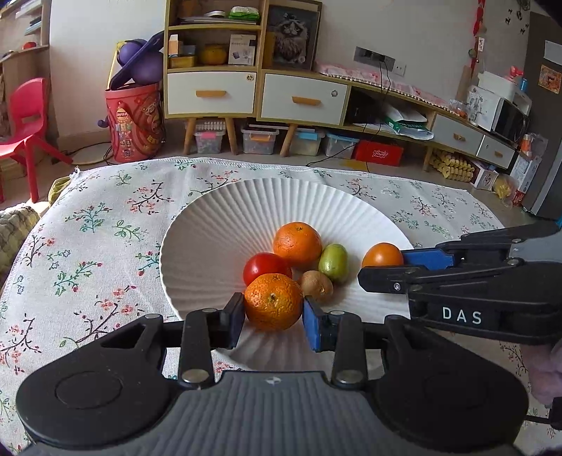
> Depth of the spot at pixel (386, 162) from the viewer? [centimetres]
It's about 127.7 centimetres away.
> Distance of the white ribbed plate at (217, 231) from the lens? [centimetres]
Close to 22.5 centimetres.
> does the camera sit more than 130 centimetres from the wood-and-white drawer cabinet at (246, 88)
no
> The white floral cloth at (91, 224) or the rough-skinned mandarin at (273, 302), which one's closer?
Looks like the rough-skinned mandarin.
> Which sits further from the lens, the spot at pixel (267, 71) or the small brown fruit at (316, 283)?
The spot at pixel (267, 71) is the more distant one.
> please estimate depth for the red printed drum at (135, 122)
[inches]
It's 36.4 inches away.
